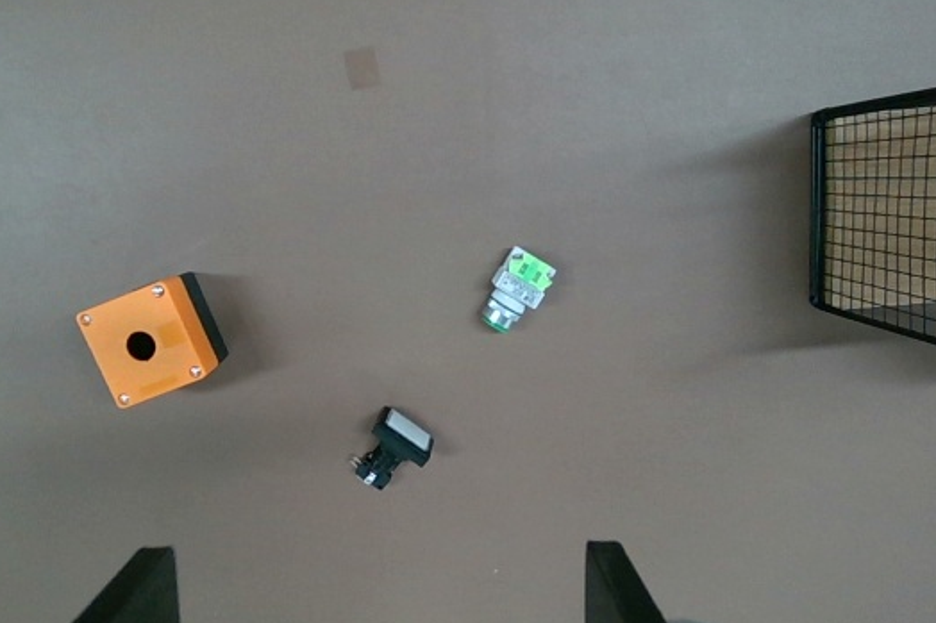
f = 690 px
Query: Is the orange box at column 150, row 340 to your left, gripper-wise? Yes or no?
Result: Yes.
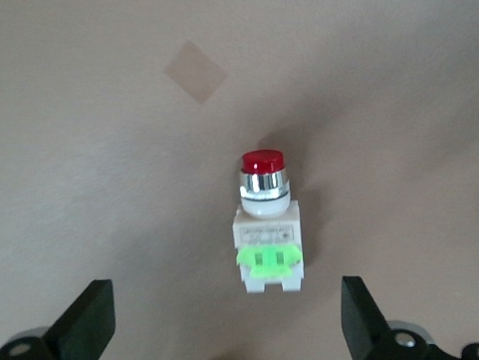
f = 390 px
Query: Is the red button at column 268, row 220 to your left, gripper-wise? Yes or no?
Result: No.
